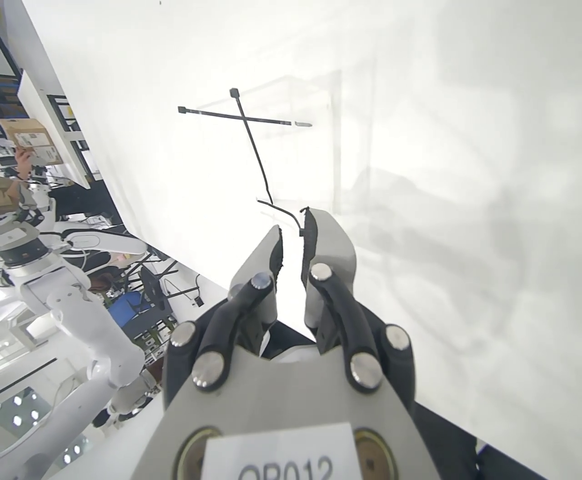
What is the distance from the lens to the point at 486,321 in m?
0.13

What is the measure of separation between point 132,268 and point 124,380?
239.1cm

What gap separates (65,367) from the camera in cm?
400.8

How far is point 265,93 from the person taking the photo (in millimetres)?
163

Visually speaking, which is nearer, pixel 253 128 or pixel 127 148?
pixel 253 128

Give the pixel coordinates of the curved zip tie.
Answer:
(283,211)

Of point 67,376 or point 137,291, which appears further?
point 67,376

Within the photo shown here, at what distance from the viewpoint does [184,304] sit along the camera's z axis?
346.0cm

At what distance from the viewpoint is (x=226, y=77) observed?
0.18 m

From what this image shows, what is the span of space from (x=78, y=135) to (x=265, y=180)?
1660 mm

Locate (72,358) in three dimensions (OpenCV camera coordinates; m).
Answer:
(-4.554, 2.669, 4.093)

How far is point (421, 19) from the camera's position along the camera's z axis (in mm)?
98

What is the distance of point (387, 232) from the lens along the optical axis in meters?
0.15

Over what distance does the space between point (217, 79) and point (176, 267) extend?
322.6 centimetres

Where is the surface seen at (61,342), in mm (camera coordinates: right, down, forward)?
(-4766, 2313, 4072)

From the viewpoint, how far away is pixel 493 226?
11.1cm

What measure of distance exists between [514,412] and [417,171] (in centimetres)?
18.1
